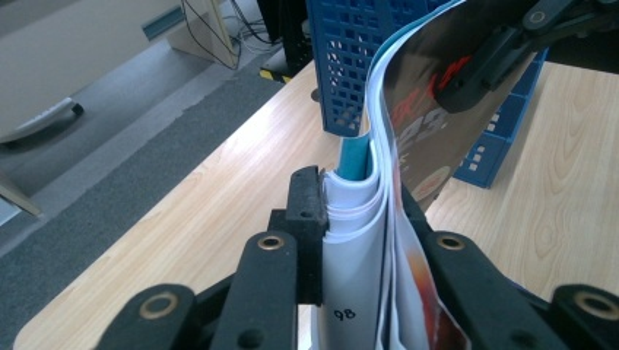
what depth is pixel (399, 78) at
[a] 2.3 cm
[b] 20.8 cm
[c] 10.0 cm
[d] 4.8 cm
[c]

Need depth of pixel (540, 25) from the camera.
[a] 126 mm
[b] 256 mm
[a]

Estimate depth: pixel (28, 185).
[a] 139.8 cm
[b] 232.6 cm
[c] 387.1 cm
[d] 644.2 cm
[a]

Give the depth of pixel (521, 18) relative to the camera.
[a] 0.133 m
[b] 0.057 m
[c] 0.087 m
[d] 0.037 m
[a]

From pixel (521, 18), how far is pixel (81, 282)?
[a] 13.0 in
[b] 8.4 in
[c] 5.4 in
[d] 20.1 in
[d]

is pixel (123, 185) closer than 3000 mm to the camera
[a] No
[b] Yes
[b]

